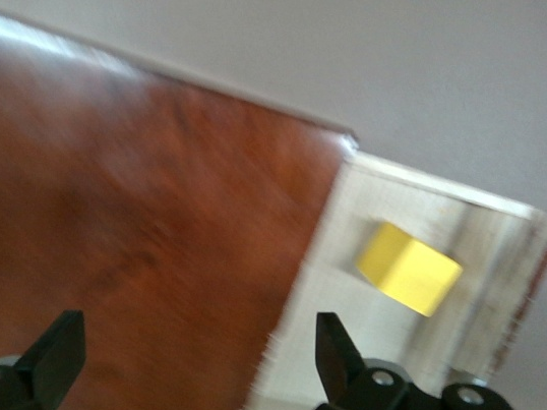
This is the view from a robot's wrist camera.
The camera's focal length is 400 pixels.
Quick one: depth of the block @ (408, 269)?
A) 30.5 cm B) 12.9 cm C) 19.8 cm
A)
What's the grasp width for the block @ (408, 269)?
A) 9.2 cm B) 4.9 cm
B)
